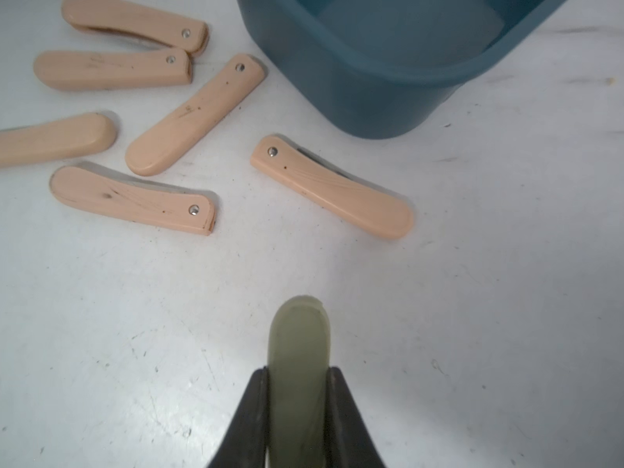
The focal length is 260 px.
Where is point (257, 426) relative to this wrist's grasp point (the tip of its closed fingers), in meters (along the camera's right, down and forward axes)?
(-0.009, -0.004, -0.028)

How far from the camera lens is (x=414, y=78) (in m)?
0.102

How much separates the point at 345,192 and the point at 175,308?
11.4cm

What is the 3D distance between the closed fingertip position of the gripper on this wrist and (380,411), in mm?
72

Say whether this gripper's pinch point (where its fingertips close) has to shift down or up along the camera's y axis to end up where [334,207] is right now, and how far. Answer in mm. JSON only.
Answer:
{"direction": "up", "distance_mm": 65}

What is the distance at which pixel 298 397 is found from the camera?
0.265 ft

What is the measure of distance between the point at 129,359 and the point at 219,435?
6.2 centimetres

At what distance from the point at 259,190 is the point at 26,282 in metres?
0.144

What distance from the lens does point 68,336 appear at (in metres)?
0.138

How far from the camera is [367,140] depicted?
168mm

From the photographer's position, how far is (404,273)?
15.5 centimetres

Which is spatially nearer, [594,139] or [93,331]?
[93,331]

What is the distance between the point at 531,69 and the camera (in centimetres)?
18.2

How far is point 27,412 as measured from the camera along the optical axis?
5.16 inches

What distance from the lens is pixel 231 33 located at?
0.176 m

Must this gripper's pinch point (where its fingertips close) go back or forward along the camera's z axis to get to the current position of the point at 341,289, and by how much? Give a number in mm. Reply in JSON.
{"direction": "forward", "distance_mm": 56}

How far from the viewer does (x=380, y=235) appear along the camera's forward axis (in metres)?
0.151

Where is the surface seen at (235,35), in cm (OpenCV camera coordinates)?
(-5.3, -12.7, 17.6)

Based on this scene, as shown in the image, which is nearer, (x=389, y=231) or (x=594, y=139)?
(x=389, y=231)

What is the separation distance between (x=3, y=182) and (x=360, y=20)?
0.821 ft

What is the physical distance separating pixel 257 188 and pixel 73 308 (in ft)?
0.403

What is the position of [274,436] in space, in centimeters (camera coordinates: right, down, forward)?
(-1.1, 5.6, 7.7)

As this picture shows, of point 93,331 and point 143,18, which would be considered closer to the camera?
point 93,331

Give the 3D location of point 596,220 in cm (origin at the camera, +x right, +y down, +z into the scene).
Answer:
(16.9, -0.8, 16.7)

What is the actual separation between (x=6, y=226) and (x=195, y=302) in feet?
0.408
